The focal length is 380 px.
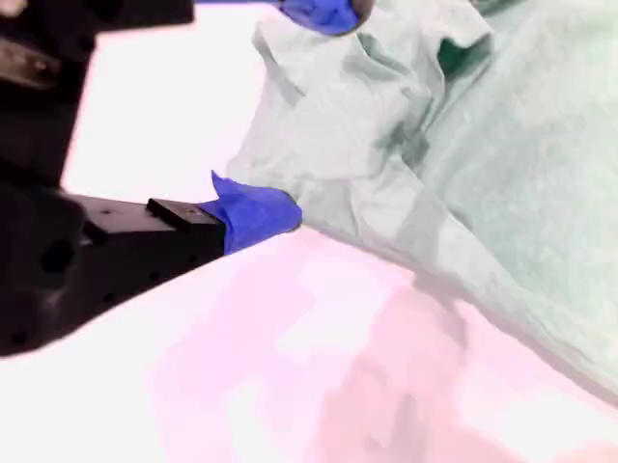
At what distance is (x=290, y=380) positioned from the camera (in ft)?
0.605

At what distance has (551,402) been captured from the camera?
0.133 meters

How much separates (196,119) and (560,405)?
0.228 metres

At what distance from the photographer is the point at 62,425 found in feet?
0.852

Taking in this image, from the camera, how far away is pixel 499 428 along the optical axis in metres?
0.140

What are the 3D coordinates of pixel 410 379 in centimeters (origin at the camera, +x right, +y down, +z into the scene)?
(4.1, 5.9, 15.6)

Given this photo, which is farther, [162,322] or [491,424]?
[162,322]

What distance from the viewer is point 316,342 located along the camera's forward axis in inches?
7.05

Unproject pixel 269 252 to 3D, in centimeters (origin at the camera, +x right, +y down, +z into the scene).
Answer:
(-2.2, 0.8, 19.8)

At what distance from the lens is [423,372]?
154 millimetres

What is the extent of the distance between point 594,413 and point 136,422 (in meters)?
0.235

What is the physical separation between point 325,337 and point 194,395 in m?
0.091

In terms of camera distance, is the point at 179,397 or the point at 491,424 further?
the point at 179,397

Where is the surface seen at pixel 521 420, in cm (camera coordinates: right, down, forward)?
(7.6, 6.7, 13.7)

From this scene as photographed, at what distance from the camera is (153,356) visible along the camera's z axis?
0.761ft

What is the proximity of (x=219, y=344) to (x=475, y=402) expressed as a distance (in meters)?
0.130

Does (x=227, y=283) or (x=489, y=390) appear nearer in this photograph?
(x=489, y=390)

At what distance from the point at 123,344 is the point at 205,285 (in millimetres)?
81

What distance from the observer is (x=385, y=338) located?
0.536 feet

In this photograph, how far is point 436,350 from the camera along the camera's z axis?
0.152 meters

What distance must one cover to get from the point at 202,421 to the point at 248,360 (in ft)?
0.157
